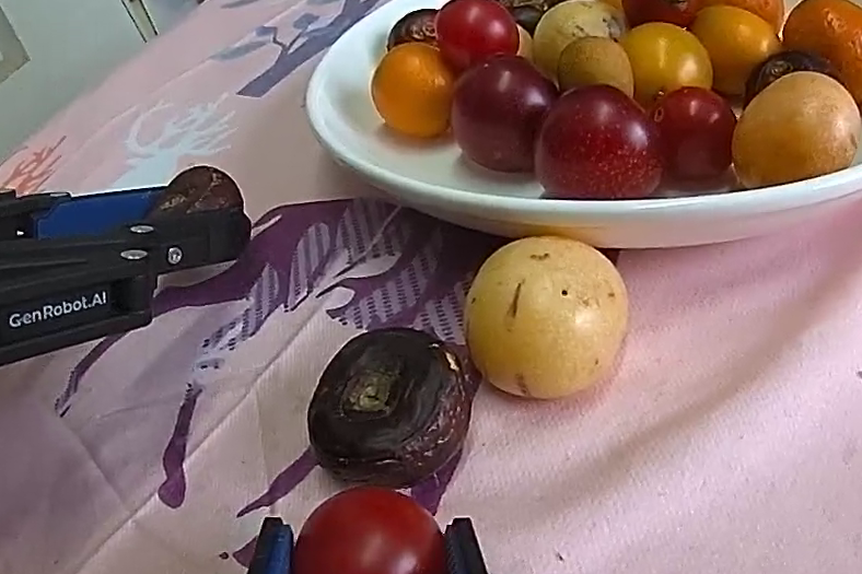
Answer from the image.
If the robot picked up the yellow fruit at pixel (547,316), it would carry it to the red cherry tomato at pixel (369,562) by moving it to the left in the frame.
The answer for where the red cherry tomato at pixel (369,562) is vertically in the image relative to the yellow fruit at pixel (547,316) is down.
